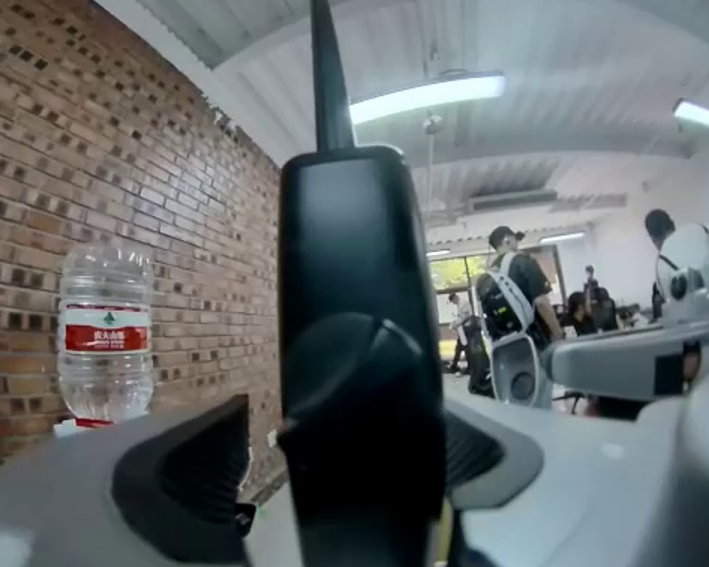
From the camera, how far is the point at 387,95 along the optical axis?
1.053 metres

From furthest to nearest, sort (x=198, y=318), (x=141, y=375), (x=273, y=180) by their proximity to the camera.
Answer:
(x=273, y=180), (x=198, y=318), (x=141, y=375)

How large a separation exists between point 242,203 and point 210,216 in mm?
271

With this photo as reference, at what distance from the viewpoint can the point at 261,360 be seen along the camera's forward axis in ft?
3.797

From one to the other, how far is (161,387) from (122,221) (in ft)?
1.958

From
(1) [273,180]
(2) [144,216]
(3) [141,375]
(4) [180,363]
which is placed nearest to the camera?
(3) [141,375]

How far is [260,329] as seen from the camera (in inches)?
46.44

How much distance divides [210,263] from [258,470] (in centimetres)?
112.0

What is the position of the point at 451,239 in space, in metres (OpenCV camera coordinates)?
(1.804, -0.809, 4.051)

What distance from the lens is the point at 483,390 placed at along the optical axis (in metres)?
1.590

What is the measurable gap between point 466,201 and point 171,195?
2.996m

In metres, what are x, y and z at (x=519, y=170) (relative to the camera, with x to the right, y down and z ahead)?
(1.912, -1.272, 2.187)

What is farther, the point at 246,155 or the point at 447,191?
the point at 447,191

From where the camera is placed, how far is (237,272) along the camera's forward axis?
1052 mm

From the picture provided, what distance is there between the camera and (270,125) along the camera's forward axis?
144.3cm

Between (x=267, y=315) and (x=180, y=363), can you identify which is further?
(x=267, y=315)

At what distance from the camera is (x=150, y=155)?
58.8cm

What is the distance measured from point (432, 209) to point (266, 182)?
236.0 centimetres

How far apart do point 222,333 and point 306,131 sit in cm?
166.4

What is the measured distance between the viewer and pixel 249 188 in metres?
1.195

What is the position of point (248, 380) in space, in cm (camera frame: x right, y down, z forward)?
(-53.7, 50.4, 102.5)

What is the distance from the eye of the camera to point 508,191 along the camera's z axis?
2.608 meters

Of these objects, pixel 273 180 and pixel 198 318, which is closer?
pixel 198 318
